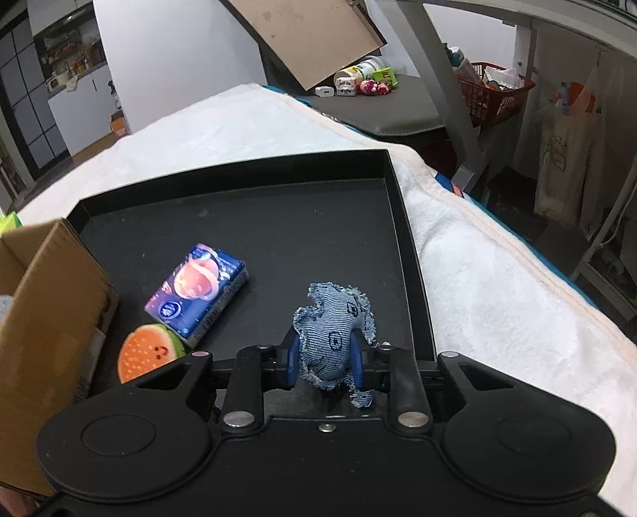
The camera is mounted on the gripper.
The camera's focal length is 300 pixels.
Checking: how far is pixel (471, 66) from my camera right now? Its depth is about 38.2 centimeters.
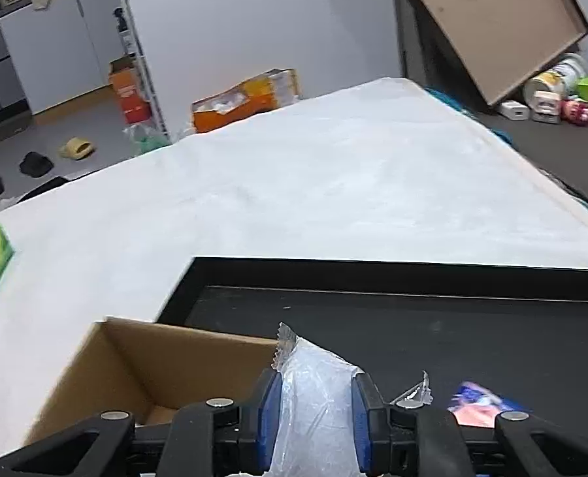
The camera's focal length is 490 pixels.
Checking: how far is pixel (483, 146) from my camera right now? Its depth is about 56.4 centimeters.
